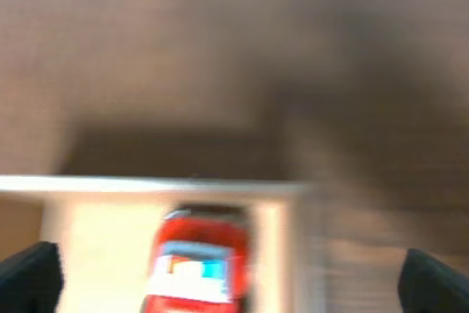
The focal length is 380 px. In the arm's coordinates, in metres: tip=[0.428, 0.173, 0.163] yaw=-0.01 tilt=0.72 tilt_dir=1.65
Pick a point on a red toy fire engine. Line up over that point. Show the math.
Red toy fire engine: pixel (196, 303)
Spot straight below the gripper: (242, 264)
Error right in the image ≈ -0.024 m
Error up in the image ≈ -0.019 m
Image right, in the arm's axes = (cos(yaw), sin(yaw)) = (cos(-0.01), sin(-0.01)) = (1.000, -0.010)
Image up, in the arm's axes = (-sin(yaw), cos(yaw)) = (0.010, 1.000)
Move = error right × image right + error up × image up = -0.024 × (1.000, -0.010) + (-0.019) × (0.010, 1.000) = (-0.024, -0.019) m
Goal = tip + move = (0.428, 0.173) + (-0.024, -0.019) = (0.404, 0.154) m
Distance to move = √((-0.024)² + (-0.019)²) = 0.031 m
Already lined up (within 0.02 m)? 0.031 ≥ 0.02, so no
